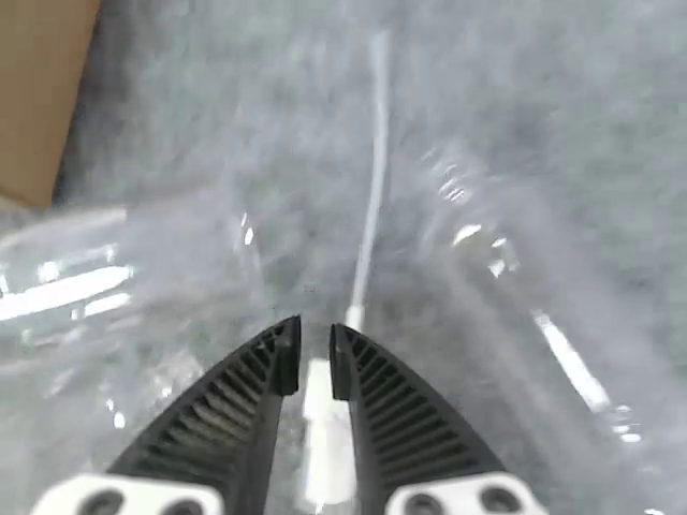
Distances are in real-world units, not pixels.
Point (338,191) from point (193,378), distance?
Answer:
approx. 77 millimetres
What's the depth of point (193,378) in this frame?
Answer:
approx. 155 millimetres
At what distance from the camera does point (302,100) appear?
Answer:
approx. 171 millimetres
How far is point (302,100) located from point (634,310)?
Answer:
approx. 133 millimetres
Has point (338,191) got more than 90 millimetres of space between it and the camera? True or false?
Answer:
true
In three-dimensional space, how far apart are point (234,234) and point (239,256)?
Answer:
approx. 8 millimetres
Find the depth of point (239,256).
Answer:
approx. 162 millimetres
